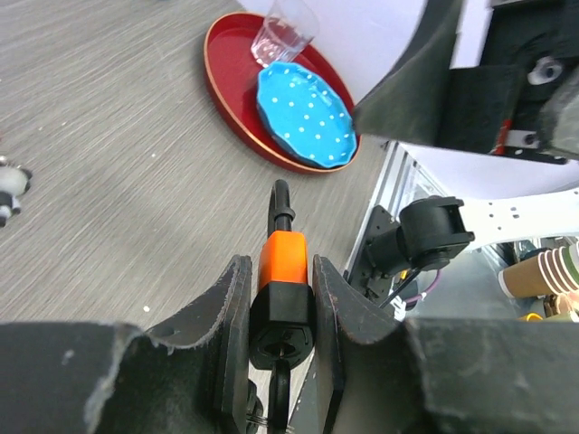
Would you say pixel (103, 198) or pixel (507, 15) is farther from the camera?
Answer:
pixel (103, 198)
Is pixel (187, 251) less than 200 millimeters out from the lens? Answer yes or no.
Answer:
No.
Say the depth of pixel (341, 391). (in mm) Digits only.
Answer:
64
